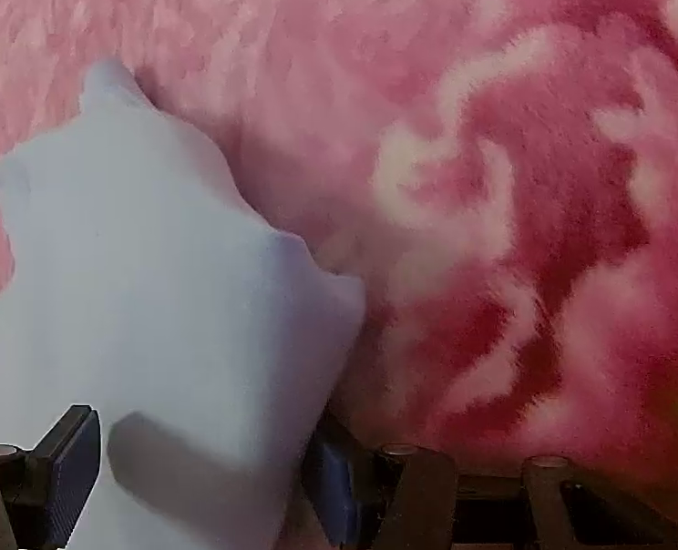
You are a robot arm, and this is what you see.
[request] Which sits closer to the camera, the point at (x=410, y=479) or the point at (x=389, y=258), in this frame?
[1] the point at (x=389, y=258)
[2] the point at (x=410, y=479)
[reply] 2
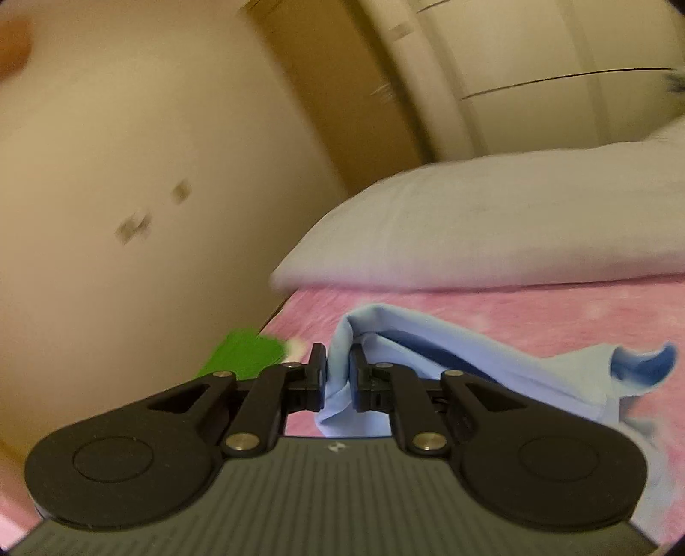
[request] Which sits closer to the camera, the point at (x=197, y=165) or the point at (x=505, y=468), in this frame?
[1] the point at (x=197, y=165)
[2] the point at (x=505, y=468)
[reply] 2
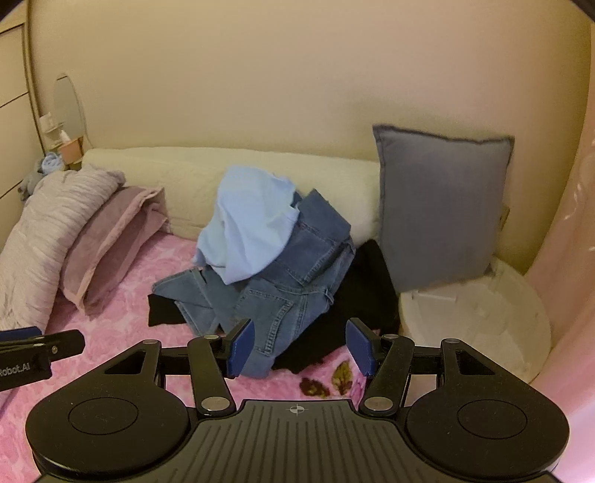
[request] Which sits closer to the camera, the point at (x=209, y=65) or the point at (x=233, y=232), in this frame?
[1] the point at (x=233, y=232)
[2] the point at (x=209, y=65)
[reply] 1
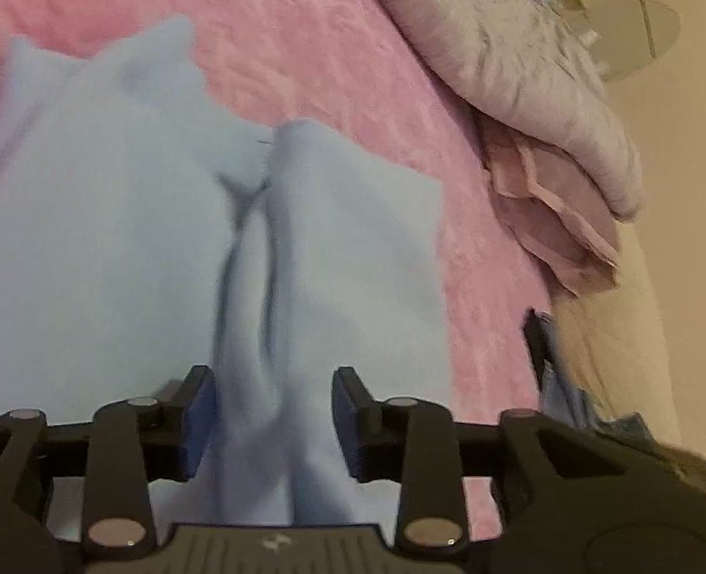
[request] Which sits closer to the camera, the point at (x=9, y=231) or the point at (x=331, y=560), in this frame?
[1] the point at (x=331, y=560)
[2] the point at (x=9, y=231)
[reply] 1
